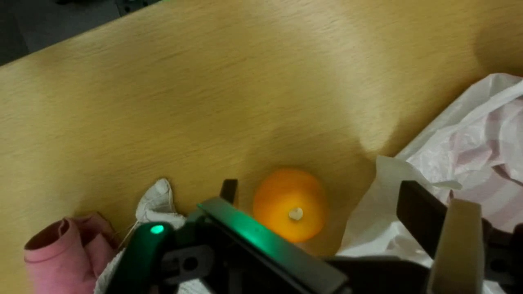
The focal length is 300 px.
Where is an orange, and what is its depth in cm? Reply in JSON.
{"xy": [289, 207], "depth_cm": 27.7}
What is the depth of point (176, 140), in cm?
31.3
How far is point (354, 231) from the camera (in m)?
0.265
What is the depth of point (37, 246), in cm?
28.5
